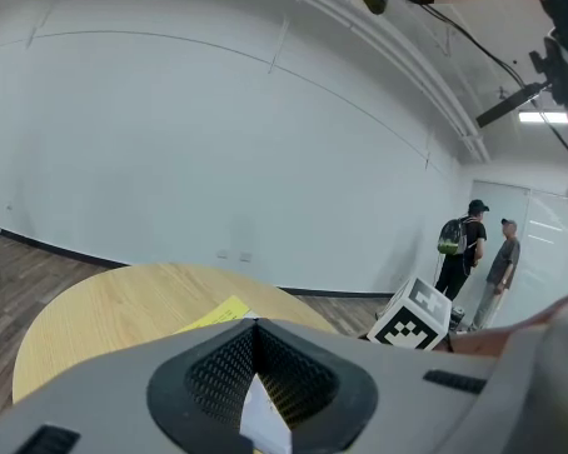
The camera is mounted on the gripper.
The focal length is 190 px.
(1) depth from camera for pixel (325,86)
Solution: About 164.8 centimetres
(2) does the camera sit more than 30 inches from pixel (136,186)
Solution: Yep
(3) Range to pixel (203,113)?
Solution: About 131.4 centimetres
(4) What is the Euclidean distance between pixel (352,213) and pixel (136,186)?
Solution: About 213.0 centimetres
